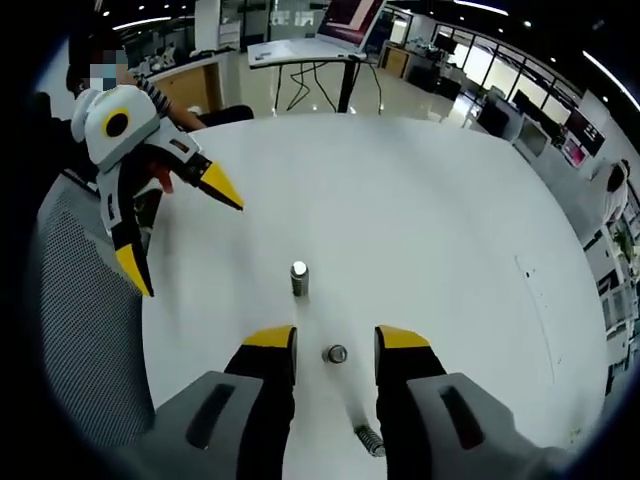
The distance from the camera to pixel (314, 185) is 30.2cm.
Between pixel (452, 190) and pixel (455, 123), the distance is 320.2cm.
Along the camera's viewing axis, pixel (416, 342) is 8.0cm out.
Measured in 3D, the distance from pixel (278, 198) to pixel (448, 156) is 39.5cm.
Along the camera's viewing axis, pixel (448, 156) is 41.3cm out.
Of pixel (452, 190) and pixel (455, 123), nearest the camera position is pixel (452, 190).
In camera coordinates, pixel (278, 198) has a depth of 28.2cm.
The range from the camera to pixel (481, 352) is 18.2cm.
